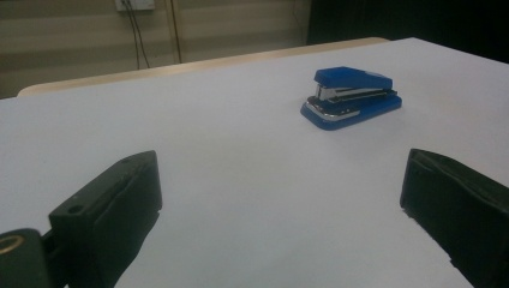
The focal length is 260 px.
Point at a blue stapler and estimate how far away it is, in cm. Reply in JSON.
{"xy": [355, 96], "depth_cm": 30.9}
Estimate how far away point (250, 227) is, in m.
0.191
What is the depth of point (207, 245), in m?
0.178
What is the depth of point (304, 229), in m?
0.191
